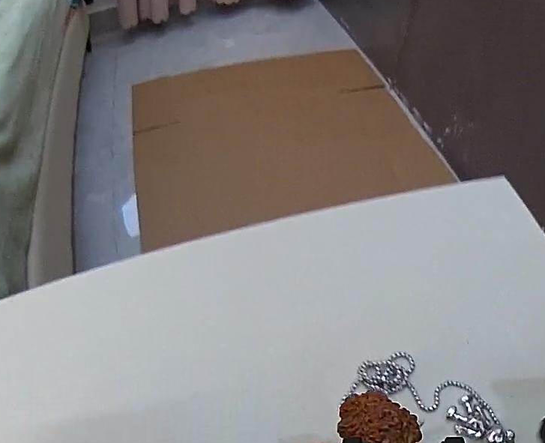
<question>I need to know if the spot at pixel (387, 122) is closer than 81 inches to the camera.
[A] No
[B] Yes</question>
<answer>B</answer>
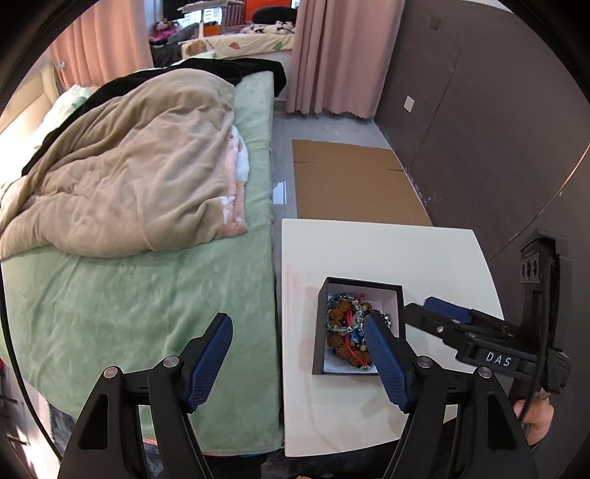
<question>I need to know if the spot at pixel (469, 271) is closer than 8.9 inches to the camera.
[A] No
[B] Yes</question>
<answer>A</answer>
